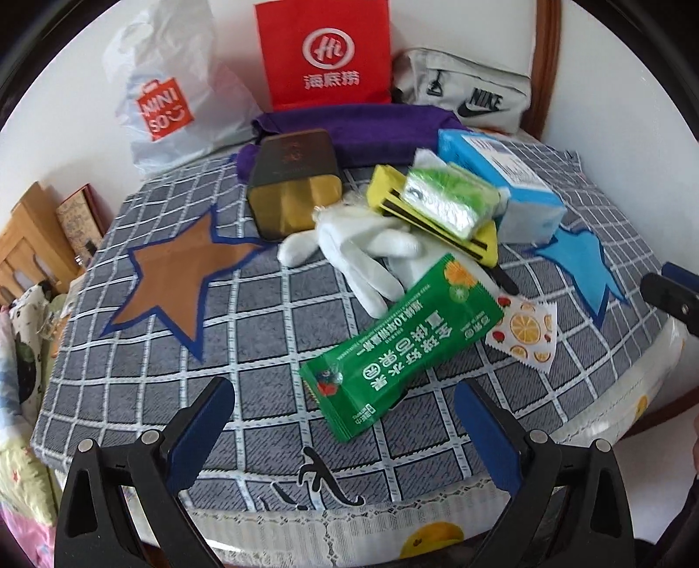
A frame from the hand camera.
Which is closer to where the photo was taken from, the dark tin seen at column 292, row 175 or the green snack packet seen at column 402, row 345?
the green snack packet
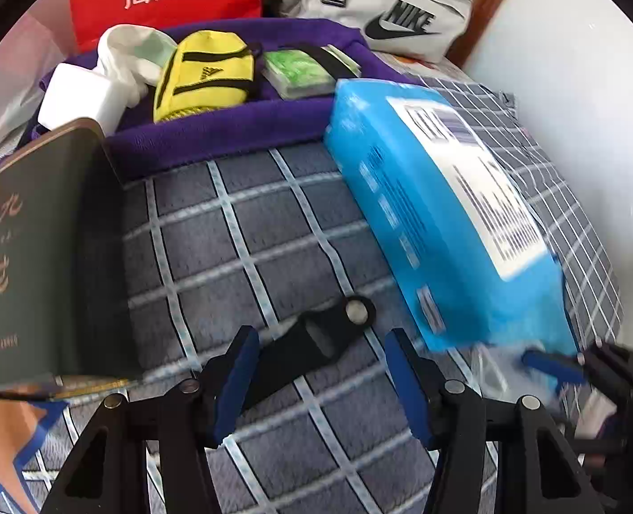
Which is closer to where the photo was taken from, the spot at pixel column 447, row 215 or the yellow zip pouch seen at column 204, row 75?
the spot at pixel column 447, row 215
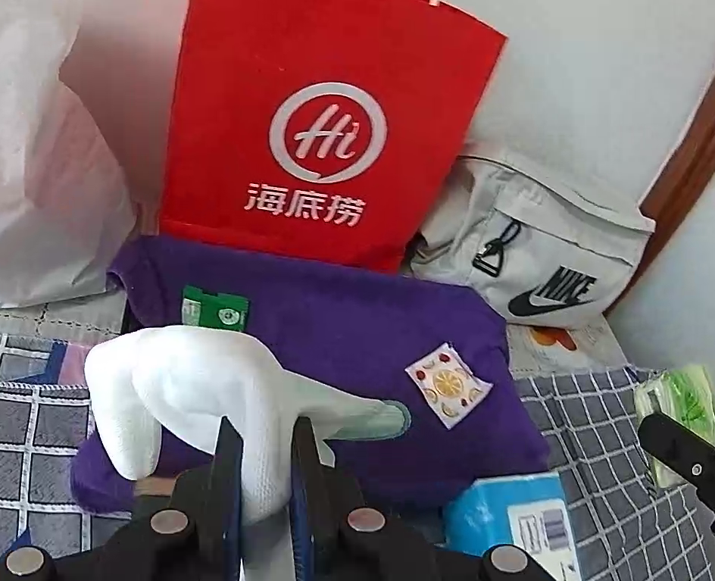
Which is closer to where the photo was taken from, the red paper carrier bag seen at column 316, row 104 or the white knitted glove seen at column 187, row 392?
the white knitted glove
